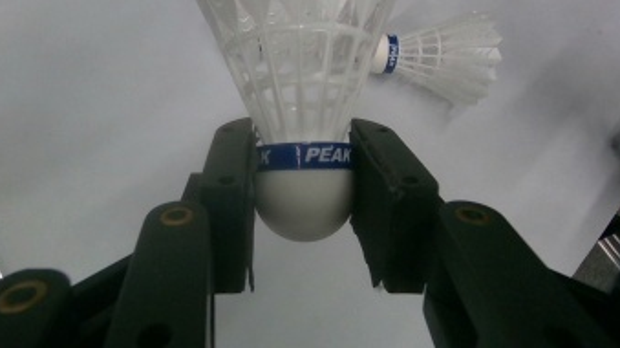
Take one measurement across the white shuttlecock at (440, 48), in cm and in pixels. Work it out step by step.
Actual size: about 5.9 cm
Edges: (401, 35), (494, 66)
Size in pixels = sqrt((494 - 401)^2 + (66 - 35)^2) = 98 px
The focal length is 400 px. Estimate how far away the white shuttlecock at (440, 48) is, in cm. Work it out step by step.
Depth = focal length * actual size / size in pixels = 400 * 5.9 / 98 = 24.1 cm
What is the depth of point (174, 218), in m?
0.070
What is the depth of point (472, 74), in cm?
24.5
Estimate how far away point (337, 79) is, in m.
0.087
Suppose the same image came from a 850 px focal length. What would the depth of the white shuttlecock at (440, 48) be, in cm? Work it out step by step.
Depth = focal length * actual size / size in pixels = 850 * 5.9 / 98 = 51.2 cm
